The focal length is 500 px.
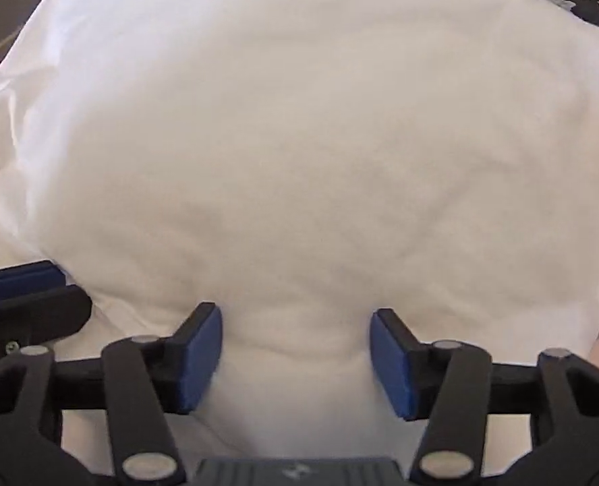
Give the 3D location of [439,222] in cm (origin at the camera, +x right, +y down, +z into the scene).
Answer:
(4.4, -0.6, 15.6)

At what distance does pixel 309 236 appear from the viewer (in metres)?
0.153

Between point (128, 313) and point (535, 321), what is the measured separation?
0.132 meters

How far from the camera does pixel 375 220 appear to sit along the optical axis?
0.155 meters

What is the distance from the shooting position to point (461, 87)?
16.2 centimetres

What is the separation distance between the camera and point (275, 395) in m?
0.145

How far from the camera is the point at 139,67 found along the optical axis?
6.96 inches

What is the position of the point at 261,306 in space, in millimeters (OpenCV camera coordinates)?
(-11, 19, 149)

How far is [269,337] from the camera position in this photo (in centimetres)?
14.8

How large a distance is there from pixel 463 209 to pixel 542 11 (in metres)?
0.090

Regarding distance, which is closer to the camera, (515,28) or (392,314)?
(392,314)

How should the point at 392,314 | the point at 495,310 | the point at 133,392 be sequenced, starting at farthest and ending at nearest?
the point at 495,310 → the point at 392,314 → the point at 133,392

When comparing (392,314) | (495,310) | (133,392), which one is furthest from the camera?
(495,310)

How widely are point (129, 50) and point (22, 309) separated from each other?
107mm

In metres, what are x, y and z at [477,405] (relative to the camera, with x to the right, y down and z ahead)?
(0.028, 0.026, 0.075)

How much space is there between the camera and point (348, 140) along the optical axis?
16.0cm

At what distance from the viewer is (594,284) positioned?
0.157m

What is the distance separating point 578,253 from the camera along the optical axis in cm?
15.6

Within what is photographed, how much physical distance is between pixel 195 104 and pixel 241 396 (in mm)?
97

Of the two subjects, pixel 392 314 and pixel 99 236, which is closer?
pixel 392 314

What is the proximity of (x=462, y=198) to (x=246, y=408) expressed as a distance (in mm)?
94

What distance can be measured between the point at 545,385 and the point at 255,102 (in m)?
0.126
